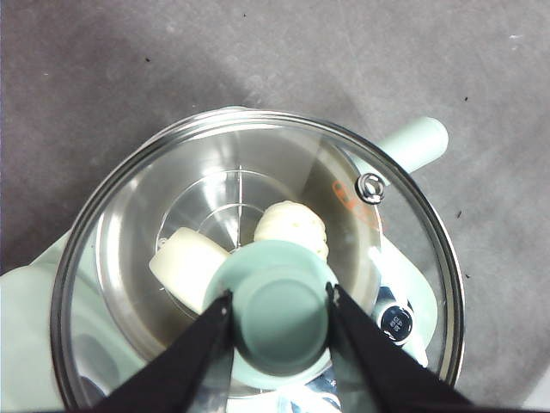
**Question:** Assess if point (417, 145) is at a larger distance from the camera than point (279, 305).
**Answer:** Yep

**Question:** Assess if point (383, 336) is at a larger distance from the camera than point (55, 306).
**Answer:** Nope

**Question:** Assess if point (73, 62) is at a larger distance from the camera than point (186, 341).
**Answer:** Yep

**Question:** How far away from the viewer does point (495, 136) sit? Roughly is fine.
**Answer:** About 0.42 metres.

